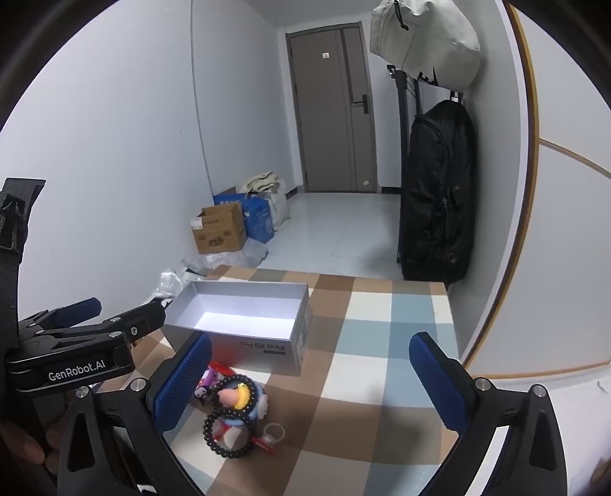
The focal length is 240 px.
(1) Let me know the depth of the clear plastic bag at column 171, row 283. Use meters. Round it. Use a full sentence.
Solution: In this image, the depth of the clear plastic bag at column 171, row 283 is roughly 1.02 meters.
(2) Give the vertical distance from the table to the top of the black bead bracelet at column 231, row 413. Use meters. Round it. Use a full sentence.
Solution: The top of the black bead bracelet at column 231, row 413 is 0.02 meters above the table.
